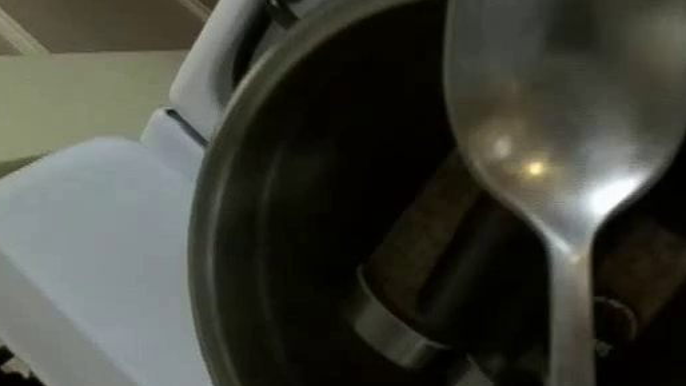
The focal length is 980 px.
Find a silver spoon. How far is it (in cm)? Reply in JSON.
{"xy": [570, 43], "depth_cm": 16.4}
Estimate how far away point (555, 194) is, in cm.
16.6
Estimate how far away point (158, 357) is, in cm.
35.2
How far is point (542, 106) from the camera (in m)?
0.165
